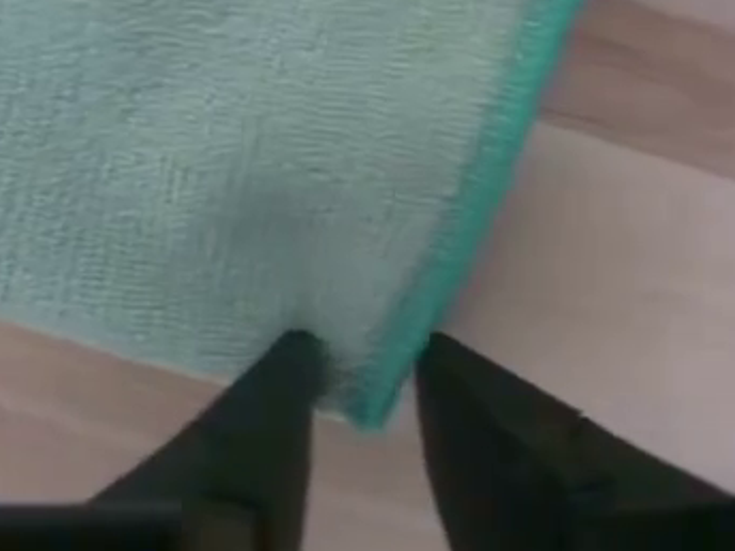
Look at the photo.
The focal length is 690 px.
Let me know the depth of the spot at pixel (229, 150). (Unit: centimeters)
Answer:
9.8 cm
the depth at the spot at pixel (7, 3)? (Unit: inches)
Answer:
3.5 in
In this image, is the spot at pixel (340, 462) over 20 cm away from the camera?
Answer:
Nope
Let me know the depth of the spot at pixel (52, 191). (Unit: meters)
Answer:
0.098 m
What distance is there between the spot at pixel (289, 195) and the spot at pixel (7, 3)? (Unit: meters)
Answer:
0.048 m
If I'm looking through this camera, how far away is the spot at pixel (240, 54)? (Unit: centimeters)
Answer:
9.4 cm
